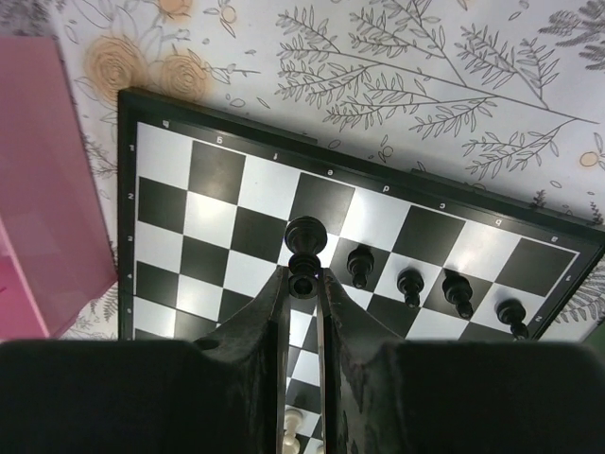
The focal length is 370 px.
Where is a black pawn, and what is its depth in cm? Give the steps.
Location: (410, 283)
Edge pixels: (402, 292), (422, 282)
Size in pixels = sqrt((422 - 402)^2 + (292 - 282)^2) = 22 px
Physical size: about 1.4 cm
Depth = focal length * physical size / size in pixels = 370 * 1.4 / 22 = 23.5 cm
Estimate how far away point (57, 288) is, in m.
0.221
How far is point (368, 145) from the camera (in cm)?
20.8
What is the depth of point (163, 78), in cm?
20.9
